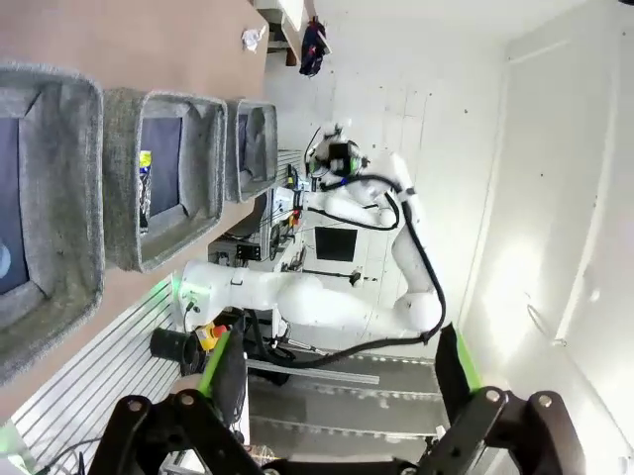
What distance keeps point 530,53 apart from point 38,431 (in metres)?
3.719

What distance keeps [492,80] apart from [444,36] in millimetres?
658

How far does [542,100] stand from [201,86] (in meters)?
2.840

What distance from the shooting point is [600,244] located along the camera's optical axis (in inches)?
65.47

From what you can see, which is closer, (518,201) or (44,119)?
(44,119)

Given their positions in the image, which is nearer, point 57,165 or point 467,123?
point 57,165

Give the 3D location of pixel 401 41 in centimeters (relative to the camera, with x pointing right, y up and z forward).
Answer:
(80.2, 198.4, 307.3)

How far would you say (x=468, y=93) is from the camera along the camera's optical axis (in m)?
3.146

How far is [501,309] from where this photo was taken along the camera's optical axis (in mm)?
2926

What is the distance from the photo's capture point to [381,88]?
3260mm

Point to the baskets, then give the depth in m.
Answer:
(163, 238), 0.535 m

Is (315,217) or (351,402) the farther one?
(351,402)

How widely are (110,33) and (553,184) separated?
9.063 feet

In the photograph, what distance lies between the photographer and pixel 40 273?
0.947 feet

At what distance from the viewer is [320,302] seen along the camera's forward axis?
899mm

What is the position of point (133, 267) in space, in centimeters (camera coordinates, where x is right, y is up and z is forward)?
(-22.2, -2.9, 38.7)

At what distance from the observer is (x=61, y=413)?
46.9 centimetres

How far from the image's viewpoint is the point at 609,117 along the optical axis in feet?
5.066
